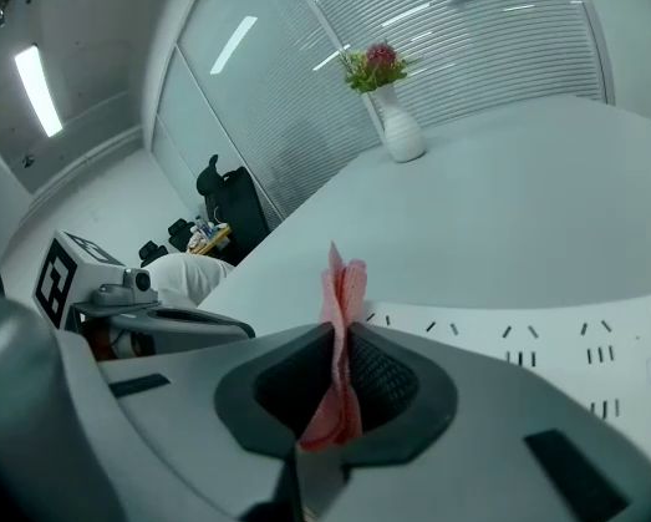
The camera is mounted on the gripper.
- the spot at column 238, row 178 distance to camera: 39.9 inches
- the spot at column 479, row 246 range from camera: 5.8 inches
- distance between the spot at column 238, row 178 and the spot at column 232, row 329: 44.4 inches
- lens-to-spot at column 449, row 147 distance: 14.1 inches
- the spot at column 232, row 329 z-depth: 5.2 inches
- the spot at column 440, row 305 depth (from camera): 5.4 inches
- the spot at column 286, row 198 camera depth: 61.0 inches
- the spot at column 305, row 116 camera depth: 36.8 inches
